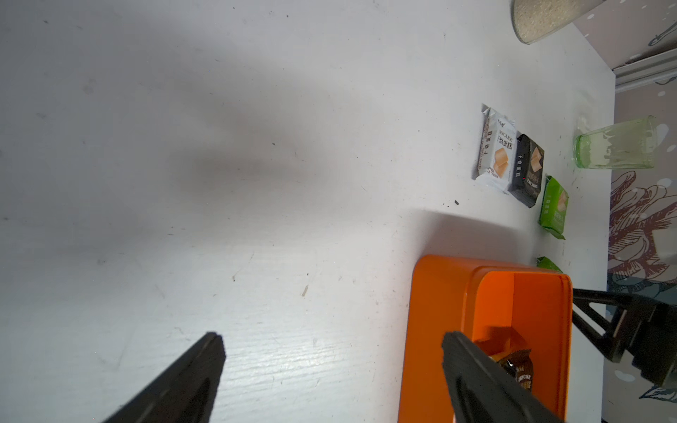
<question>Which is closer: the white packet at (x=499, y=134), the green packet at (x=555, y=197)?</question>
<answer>The white packet</answer>
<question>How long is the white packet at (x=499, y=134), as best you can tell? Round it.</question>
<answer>0.08 m</answer>
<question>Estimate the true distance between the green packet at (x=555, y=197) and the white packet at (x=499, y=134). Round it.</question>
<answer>0.16 m</answer>
